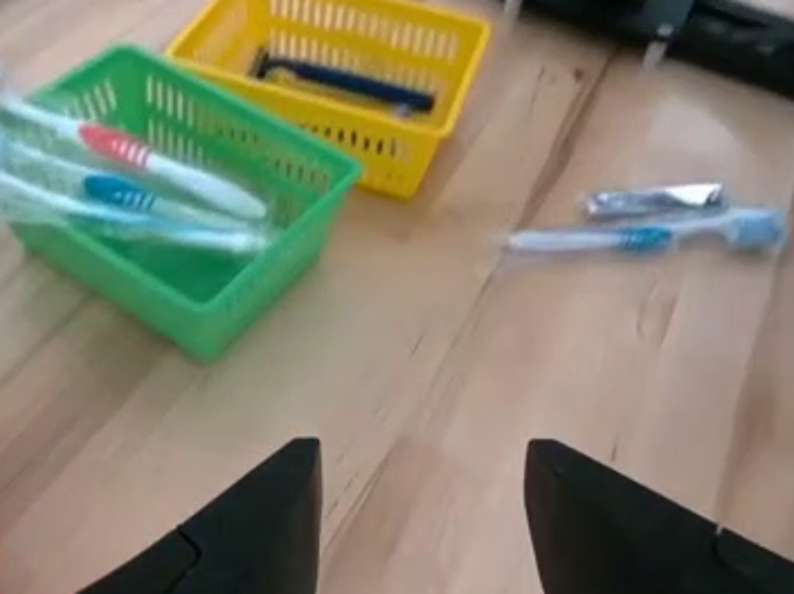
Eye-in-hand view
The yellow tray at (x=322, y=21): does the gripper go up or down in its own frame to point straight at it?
For pointing at the yellow tray at (x=322, y=21), the required vertical shift in gripper coordinates is up.

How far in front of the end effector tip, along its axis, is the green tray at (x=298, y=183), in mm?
Measured along the approach axis, the fingertips are short of the green tray at (x=298, y=183) by 269 mm.

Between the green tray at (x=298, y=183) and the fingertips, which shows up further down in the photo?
In the photo, the fingertips appear further down.

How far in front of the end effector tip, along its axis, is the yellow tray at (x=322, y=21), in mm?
Measured along the approach axis, the fingertips are short of the yellow tray at (x=322, y=21) by 391 mm.

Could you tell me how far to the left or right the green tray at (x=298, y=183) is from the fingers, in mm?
To line the gripper up with the green tray at (x=298, y=183), it needs to move 43 mm to the left.

